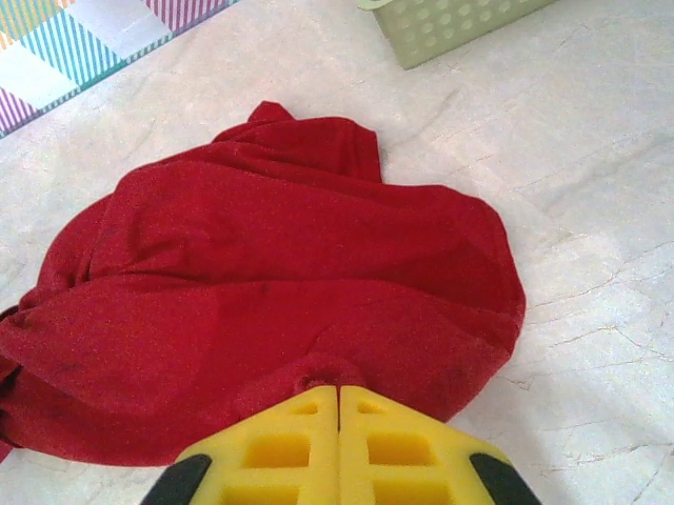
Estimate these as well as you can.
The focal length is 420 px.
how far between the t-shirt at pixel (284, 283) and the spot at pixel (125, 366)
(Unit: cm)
16.1
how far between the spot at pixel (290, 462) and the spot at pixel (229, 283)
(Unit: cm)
28.2
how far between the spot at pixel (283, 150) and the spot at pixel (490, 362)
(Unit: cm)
23.4
